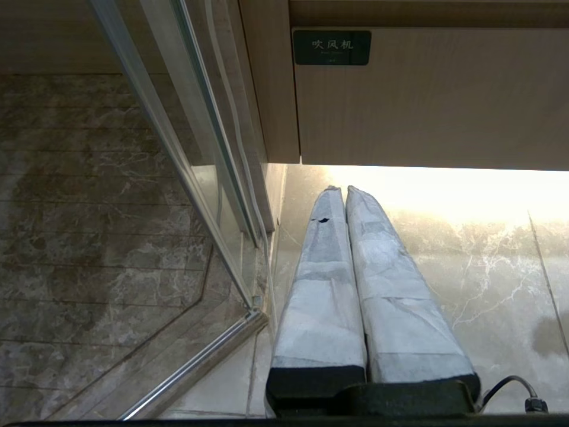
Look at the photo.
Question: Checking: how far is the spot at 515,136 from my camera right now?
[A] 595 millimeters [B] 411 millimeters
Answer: [A]

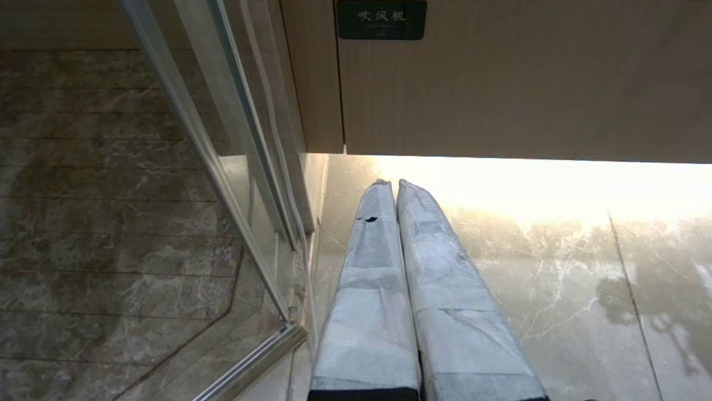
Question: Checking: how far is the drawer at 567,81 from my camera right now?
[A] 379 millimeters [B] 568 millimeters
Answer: [B]

